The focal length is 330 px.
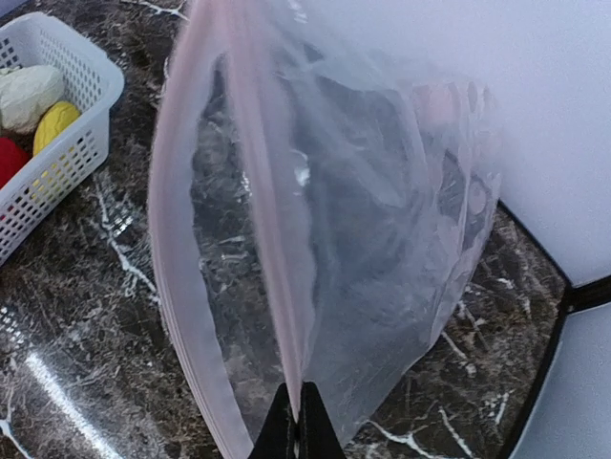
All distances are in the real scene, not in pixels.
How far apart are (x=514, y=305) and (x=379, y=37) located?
39.3 cm

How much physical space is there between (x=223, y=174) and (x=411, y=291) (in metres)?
0.227

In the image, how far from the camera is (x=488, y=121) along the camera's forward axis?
363 millimetres

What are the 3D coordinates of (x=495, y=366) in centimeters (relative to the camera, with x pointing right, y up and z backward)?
(22.8, -15.6, -30.4)

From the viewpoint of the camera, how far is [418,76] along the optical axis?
1.287 feet

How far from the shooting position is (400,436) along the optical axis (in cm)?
26.0

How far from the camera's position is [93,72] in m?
0.241

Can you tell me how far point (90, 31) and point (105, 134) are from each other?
30.4cm

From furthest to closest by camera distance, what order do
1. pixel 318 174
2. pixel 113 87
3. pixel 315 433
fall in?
pixel 318 174
pixel 113 87
pixel 315 433

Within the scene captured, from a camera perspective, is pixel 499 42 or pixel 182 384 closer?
pixel 182 384

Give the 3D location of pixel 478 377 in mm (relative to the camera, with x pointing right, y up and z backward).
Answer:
(200, -161, -296)

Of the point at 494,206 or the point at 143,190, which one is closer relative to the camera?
the point at 143,190

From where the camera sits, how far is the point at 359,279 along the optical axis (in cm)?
30.6

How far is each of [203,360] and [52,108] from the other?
0.302 m

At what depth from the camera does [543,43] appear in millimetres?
245

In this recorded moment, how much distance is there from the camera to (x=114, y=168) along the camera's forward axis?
0.308m

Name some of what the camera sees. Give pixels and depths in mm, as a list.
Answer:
- zipper [259, 191]: 333 mm

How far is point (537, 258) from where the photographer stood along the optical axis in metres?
0.376
